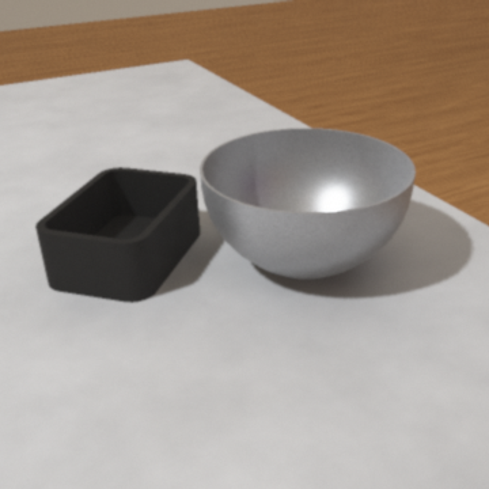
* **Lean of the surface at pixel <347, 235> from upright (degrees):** 8 degrees
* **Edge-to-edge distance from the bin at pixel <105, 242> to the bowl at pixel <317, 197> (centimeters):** 1.9 centimetres
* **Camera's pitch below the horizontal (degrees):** 30 degrees
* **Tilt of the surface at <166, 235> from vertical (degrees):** 0 degrees
